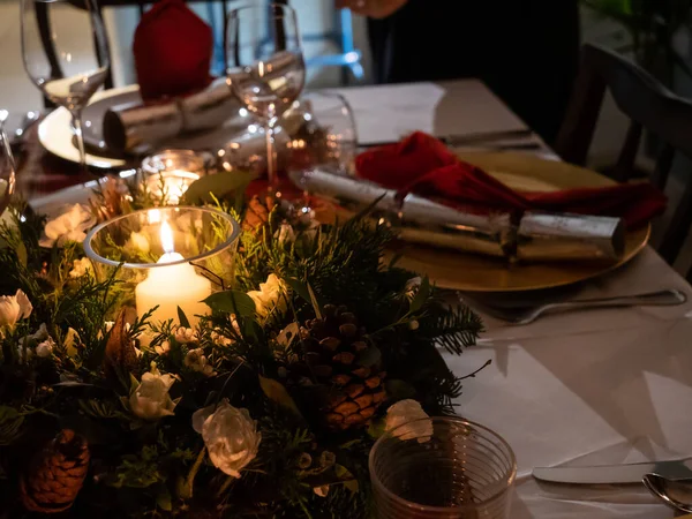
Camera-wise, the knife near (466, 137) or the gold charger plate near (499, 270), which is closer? gold charger plate
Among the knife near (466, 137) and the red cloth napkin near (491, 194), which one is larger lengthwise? red cloth napkin
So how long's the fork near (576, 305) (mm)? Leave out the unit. 212
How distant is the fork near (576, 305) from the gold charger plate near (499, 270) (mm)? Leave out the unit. 81
